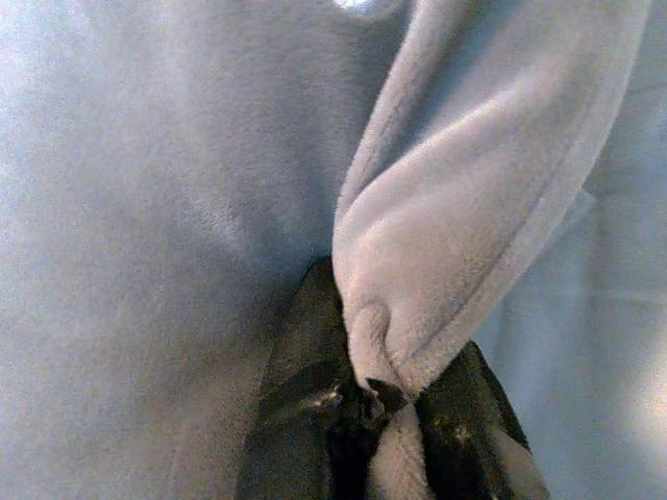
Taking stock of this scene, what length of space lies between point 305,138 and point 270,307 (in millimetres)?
36

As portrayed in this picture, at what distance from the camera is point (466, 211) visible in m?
0.06

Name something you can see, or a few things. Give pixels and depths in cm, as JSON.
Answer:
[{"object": "grey fabric", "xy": [469, 207], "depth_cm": 6.0}]

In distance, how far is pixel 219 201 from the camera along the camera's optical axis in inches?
3.12

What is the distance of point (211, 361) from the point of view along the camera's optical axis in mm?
82

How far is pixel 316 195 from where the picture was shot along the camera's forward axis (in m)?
0.08

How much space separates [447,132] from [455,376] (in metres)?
0.04

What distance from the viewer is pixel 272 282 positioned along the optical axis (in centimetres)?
8.7

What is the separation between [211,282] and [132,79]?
0.130 feet

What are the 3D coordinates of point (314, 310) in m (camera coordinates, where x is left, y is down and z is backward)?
(0.003, 0.011, -0.069)

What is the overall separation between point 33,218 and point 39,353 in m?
0.02

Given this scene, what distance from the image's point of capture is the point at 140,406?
76mm

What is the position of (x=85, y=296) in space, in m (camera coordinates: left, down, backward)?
(0.045, 0.009, -0.075)

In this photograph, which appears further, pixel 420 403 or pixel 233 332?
pixel 233 332

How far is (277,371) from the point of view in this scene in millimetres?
63

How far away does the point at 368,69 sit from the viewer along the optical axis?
0.230 feet
